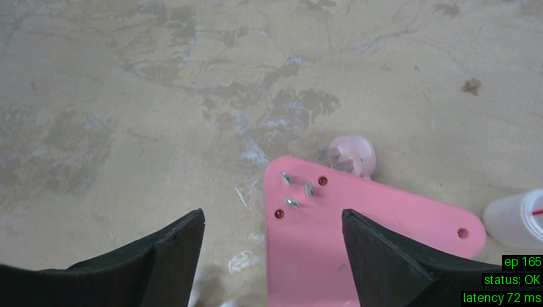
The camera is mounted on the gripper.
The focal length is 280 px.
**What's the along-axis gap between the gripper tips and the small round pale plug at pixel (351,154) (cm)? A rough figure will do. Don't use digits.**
Eight centimetres.

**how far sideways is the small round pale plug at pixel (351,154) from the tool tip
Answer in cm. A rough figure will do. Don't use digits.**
Right by six centimetres.

